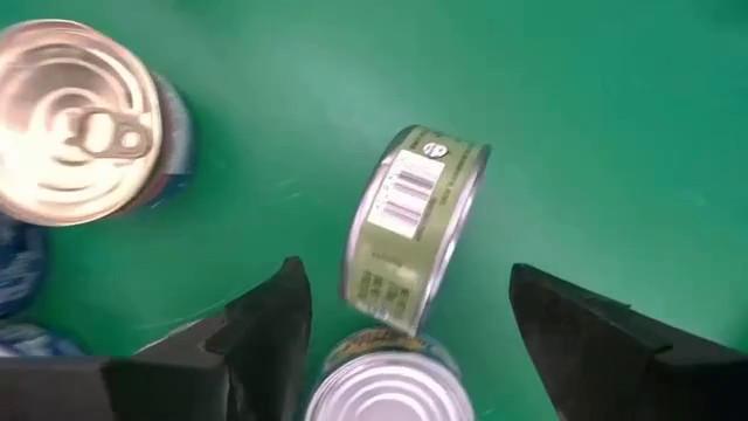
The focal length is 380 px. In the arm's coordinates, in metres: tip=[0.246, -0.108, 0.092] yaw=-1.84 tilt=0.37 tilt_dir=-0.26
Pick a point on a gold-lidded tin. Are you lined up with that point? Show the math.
Gold-lidded tin: at (76, 122)
Where the gripper would land: (413, 273)
Error right in the picture ≈ -0.137 m
Error up in the picture ≈ 0.056 m
Picture right, in the arm's axes = (cos(yaw), sin(yaw)) = (cos(-1.84), sin(-1.84)) = (-0.266, -0.964)
Picture up, in the arm's axes = (-sin(yaw), cos(yaw)) = (0.964, -0.266)
Move = error right × picture right + error up × picture up = -0.137 × (-0.266, -0.964) + 0.056 × (0.964, -0.266) = (0.090, 0.117) m
Target = tip + move = (0.246, -0.108) + (0.090, 0.117) = (0.336, 0.009) m
Distance to move = √(0.090² + 0.117²) = 0.148 m
Lined up (within 0.02 m)? 0.148 ≥ 0.02, so no
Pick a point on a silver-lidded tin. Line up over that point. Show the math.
Silver-lidded tin: at (385, 384)
Where the gripper would land: (413, 273)
Error right in the picture ≈ -0.008 m
Error up in the picture ≈ -0.056 m
Picture right, in the arm's axes = (cos(yaw), sin(yaw)) = (cos(-1.84), sin(-1.84)) = (-0.266, -0.964)
Picture up, in the arm's axes = (-sin(yaw), cos(yaw)) = (0.964, -0.266)
Move = error right × picture right + error up × picture up = -0.008 × (-0.266, -0.964) + (-0.056) × (0.964, -0.266) = (-0.052, 0.023) m
Target = tip + move = (0.246, -0.108) + (-0.052, 0.023) = (0.194, -0.085) m
Distance to move = √((-0.052)² + 0.023²) = 0.057 m
Lined up already (within 0.02 m)? 0.057 ≥ 0.02, so no
